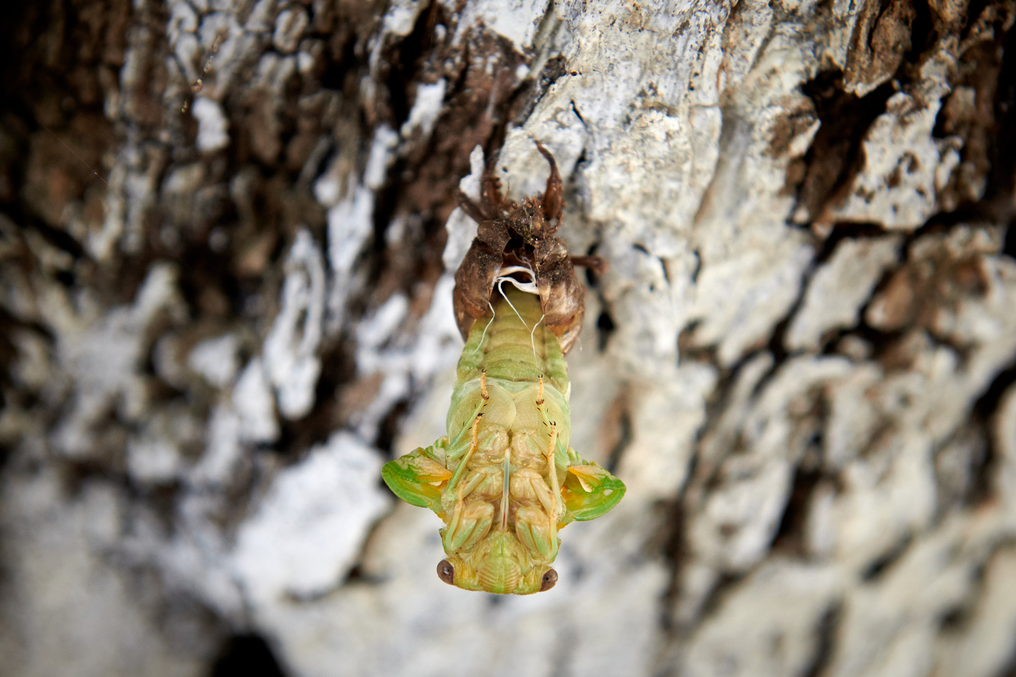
The real-world distance between the teneral cicada at pixel (510, 405) and pixel (308, 410) is approximately 2.9 cm.
Measured from the camera, the brown nymph exoskeleton is 5.0 cm away.
In this photo, of pixel (308, 410) and the teneral cicada at pixel (510, 405), the one closer to the camera is the teneral cicada at pixel (510, 405).
Relative to the camera, pixel (414, 264) sits at a depth of 6.1 cm.
